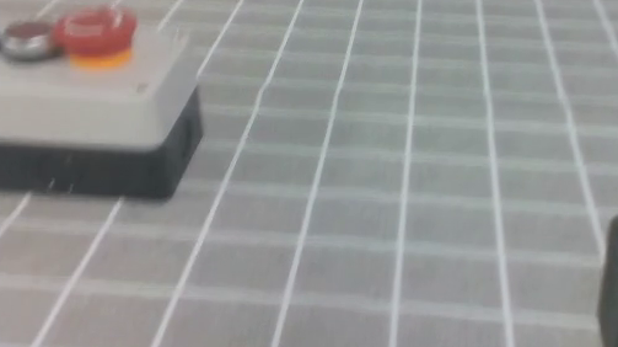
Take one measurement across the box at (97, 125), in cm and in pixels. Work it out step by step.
True size: about 9.3 cm
Edge pixels: (97, 7), (97, 196)
Apparent size = 196 - 7 = 189 px
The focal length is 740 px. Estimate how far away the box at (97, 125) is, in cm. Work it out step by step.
Distance = focal length * true size / apparent size = 740 * 9.3 / 189 = 36.4 cm
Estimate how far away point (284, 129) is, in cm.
43.3
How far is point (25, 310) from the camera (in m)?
0.31
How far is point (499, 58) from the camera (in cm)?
51.0
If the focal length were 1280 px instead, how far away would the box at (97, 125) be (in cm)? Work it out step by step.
Distance = focal length * true size / apparent size = 1280 * 9.3 / 189 = 63.0 cm
